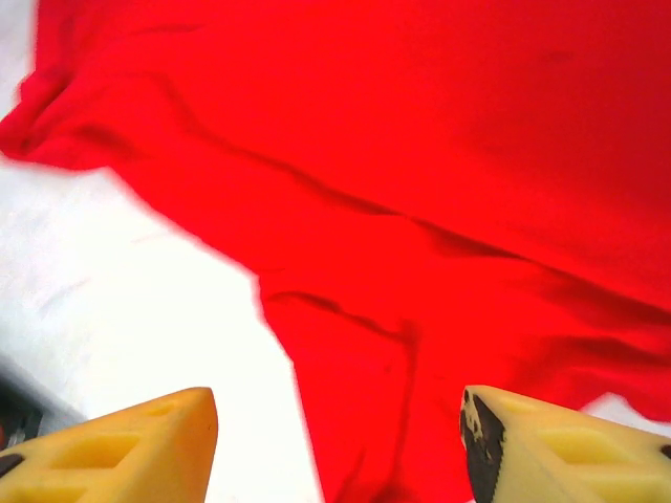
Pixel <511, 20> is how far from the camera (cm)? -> In this image, the depth of pixel <511, 20> is roughly 21.0 cm.
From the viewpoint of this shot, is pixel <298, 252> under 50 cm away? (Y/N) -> Y
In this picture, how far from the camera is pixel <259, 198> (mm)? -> The camera is separated from pixel <259, 198> by 277 mm.
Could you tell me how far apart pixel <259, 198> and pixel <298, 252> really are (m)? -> The actual distance between pixel <259, 198> and pixel <298, 252> is close to 0.046 m.
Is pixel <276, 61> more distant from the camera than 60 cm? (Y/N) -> N
